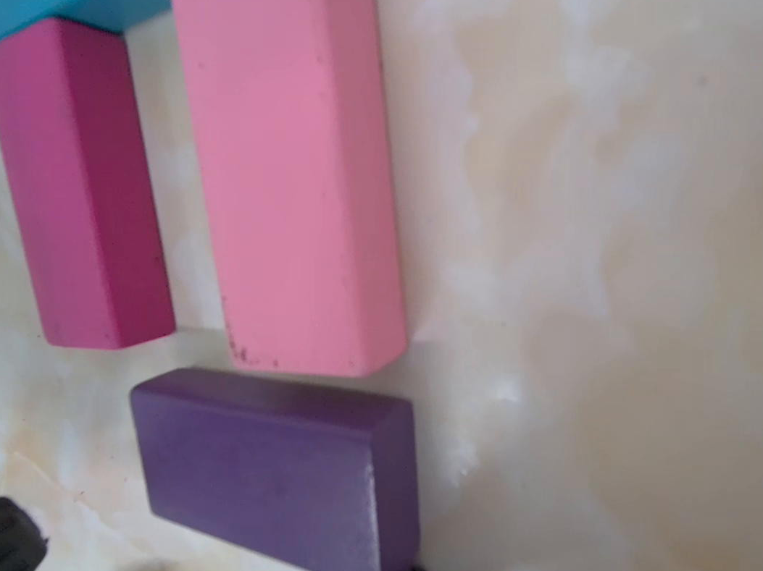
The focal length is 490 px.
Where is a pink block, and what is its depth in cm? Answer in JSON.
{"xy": [60, 85], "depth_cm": 9.3}
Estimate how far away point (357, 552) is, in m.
0.079
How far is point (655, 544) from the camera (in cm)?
7.4
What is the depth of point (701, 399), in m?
0.067
